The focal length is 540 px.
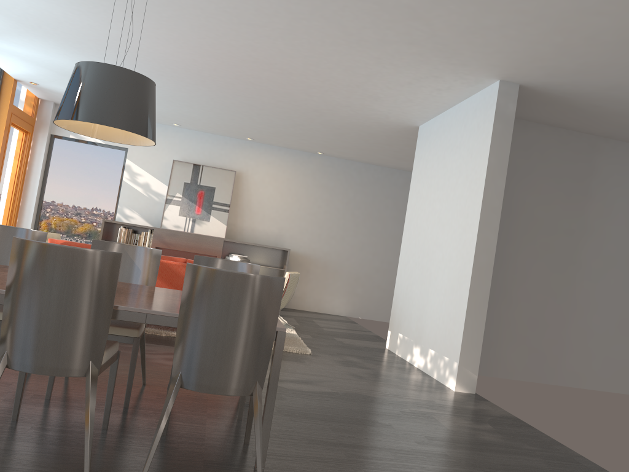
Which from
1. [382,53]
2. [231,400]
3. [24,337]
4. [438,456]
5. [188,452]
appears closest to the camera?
[24,337]

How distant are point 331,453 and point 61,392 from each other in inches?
68.2

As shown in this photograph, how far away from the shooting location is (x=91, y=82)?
294 cm

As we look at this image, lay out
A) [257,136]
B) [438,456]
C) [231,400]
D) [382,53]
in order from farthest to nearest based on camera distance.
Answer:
[257,136], [382,53], [231,400], [438,456]

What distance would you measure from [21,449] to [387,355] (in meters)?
4.99

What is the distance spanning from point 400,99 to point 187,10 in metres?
2.79

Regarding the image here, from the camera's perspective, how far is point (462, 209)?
5.86m

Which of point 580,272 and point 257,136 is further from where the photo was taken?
point 257,136

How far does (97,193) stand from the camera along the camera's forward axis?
33.9ft

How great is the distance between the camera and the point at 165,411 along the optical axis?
2497 mm

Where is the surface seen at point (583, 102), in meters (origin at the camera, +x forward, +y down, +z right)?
(5.78, -1.36, 2.85)

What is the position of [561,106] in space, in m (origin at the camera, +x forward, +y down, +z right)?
(5.97, -1.37, 2.71)

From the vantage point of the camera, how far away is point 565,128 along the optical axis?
22.2ft

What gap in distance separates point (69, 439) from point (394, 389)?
305cm

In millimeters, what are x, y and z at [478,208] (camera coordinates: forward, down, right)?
(5506, -234, 1655)

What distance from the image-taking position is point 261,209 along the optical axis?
10793mm

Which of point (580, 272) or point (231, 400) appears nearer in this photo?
point (231, 400)

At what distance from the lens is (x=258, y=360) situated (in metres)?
2.59

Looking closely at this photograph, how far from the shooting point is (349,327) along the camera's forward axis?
30.5 feet

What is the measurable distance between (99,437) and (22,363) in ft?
2.12

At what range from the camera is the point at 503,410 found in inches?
191

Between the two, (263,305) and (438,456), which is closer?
(263,305)

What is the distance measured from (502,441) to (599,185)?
13.9ft
